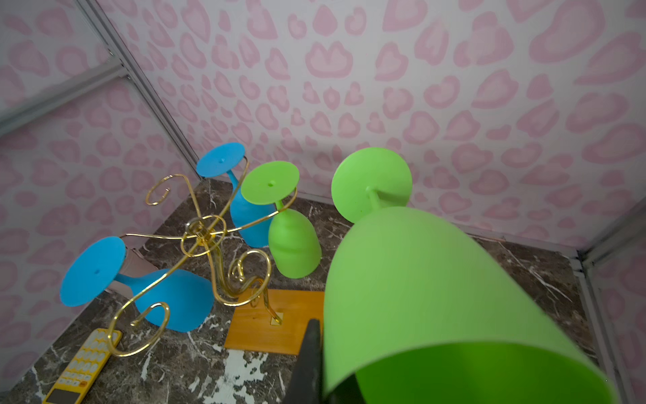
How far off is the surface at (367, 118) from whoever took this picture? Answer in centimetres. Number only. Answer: 50.7
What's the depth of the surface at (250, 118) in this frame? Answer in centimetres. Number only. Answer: 63.7
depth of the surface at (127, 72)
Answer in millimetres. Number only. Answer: 634
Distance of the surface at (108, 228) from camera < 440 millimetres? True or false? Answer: false
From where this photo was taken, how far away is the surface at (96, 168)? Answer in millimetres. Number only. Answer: 634
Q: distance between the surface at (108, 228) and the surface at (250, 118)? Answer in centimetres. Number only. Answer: 54.0
